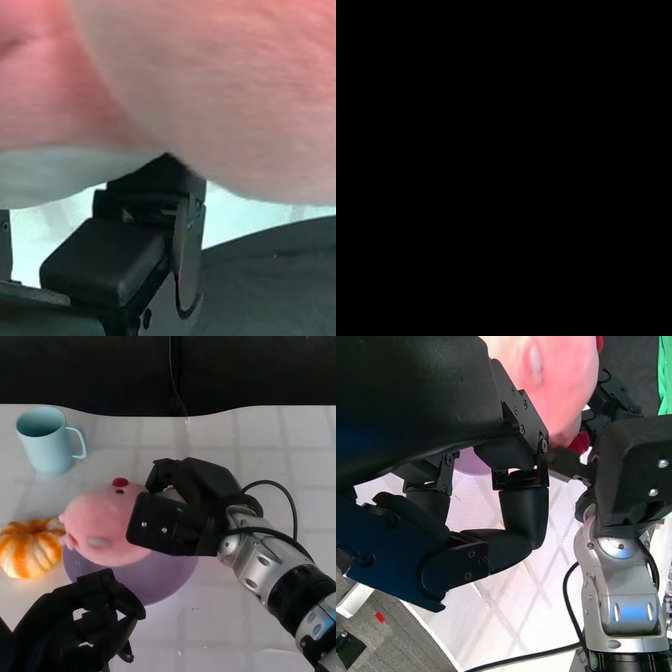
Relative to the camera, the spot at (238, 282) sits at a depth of 731 mm.
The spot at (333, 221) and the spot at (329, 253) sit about 44 mm from each other.
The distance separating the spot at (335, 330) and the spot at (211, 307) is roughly 155 mm.
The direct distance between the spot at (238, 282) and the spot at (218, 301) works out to 38 mm.
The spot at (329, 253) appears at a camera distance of 753 mm.
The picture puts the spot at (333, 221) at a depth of 762 mm.
